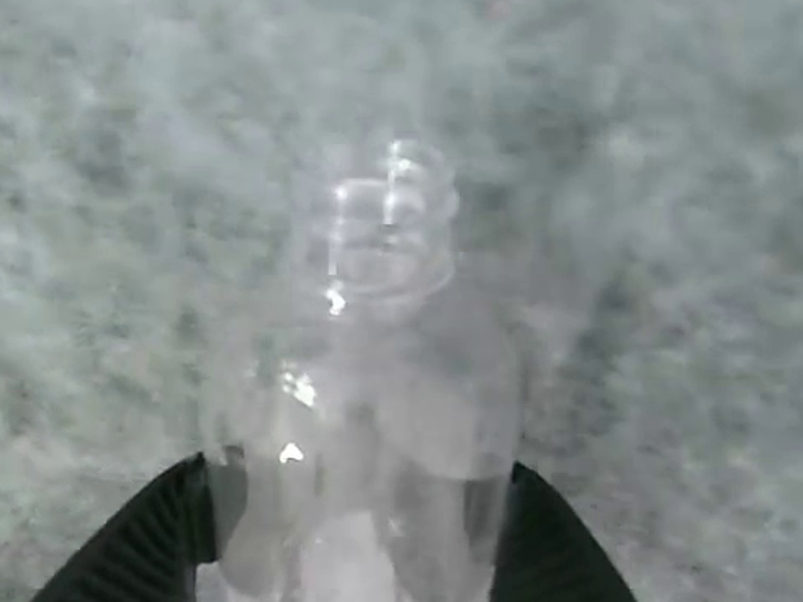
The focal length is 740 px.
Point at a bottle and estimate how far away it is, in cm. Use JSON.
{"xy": [365, 401], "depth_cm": 11.4}
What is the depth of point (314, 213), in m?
0.105
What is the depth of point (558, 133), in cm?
9.9
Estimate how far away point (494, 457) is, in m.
0.118
